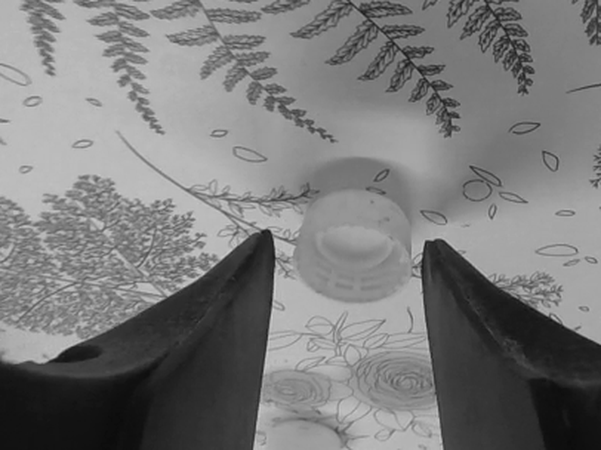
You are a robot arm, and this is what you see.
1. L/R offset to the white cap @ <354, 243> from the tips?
About 0.002 m to the right.
